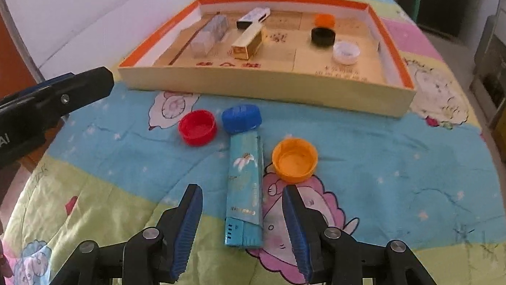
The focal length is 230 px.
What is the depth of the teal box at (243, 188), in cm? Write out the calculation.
Real size: about 2.1 cm
Endpoints: (227, 188), (261, 189)
Size in the image = sqrt((261 - 227)^2 + (189 - 188)^2) = 34 px
Distance = focal length * real size / size in the image = 230 * 2.1 / 34 = 14.2 cm
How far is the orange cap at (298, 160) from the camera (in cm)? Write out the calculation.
Real size: about 3.0 cm
Endpoints: (272, 160), (317, 160)
Size in the image = 317 - 272 = 45 px
Distance = focal length * real size / size in the image = 230 * 3.0 / 45 = 15.3 cm
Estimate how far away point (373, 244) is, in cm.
10.9
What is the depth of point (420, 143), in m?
0.148
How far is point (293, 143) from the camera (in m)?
0.154
